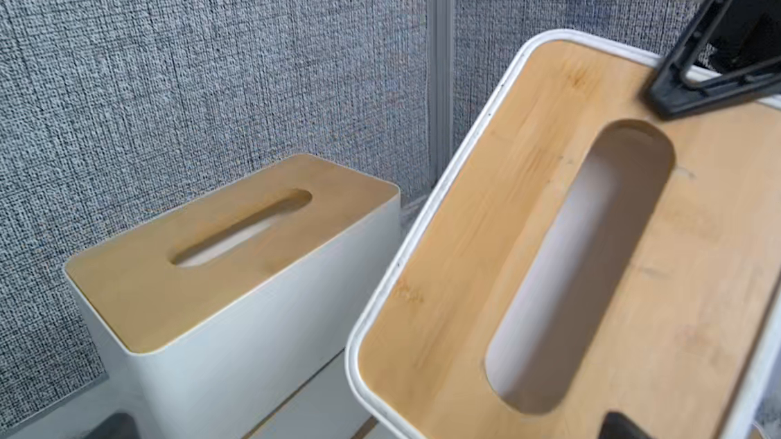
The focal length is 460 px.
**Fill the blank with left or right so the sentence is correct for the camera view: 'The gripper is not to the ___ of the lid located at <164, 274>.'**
Left.

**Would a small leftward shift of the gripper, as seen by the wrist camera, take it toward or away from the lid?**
Toward.

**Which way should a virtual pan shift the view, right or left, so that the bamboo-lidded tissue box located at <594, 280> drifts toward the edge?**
Left.

